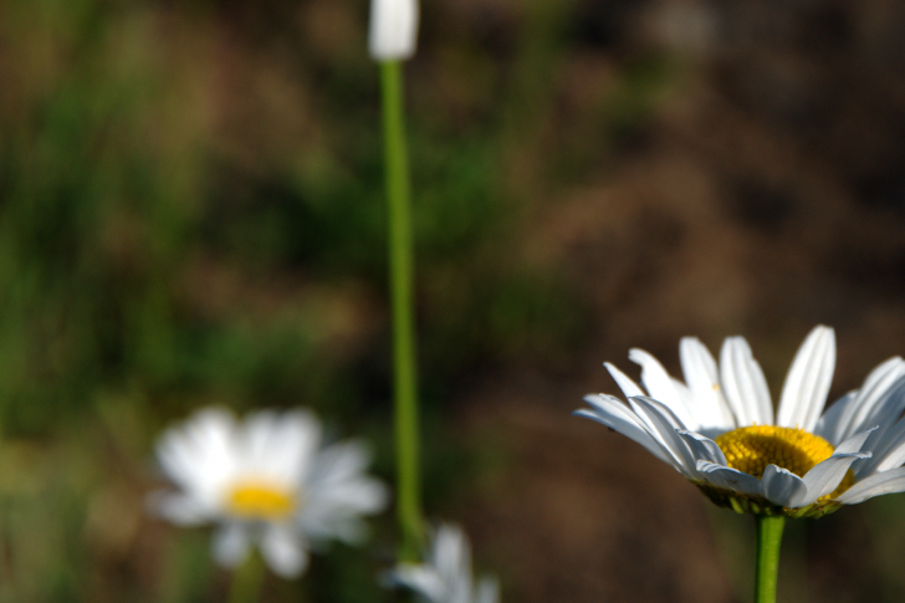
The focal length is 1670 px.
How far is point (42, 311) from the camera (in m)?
0.34
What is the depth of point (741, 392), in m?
0.18
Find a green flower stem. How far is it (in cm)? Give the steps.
Pixel: (402, 317)
Endpoints: (389, 61), (414, 557)
Size in the image = √((414 − 389)² + (557 − 61)²) = 497 px
Physical size ≈ 6.1 cm
Depth = focal length × physical size / size in the image = 1670 × 6.1 / 497 = 20.5 cm
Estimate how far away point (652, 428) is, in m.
0.17
